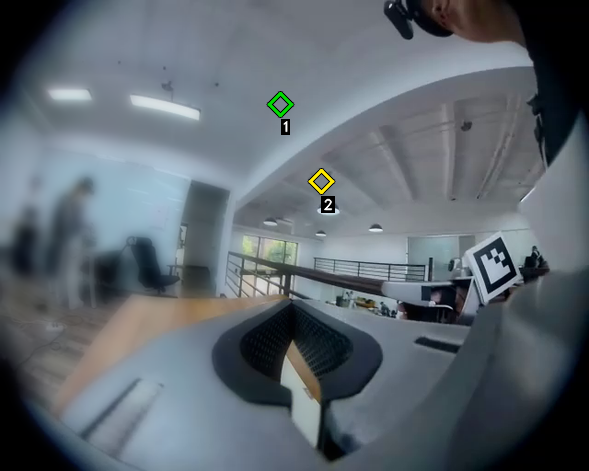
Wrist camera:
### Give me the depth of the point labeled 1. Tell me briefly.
Close to 196cm.

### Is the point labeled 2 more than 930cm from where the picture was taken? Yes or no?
No

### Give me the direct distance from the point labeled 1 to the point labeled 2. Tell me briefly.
That's roughly 265cm.

